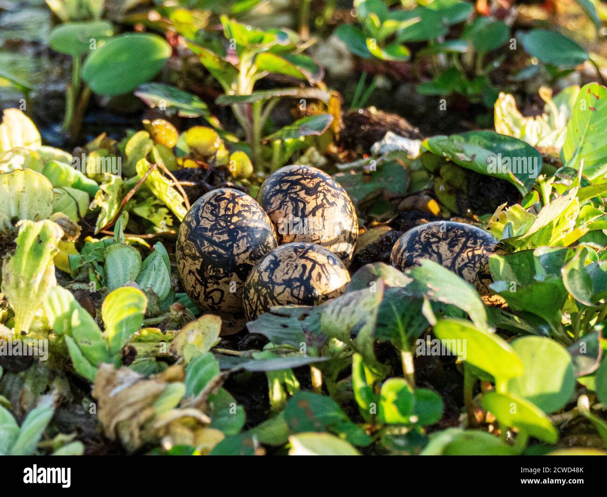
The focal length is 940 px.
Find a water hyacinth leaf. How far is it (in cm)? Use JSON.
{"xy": [491, 156], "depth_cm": 24.6}
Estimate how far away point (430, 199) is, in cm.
25.8
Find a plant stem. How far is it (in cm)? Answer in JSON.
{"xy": [469, 395], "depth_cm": 18.8}
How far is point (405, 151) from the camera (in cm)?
27.4
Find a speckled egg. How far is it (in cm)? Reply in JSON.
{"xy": [222, 248], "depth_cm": 21.4}
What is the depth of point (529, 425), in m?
0.170
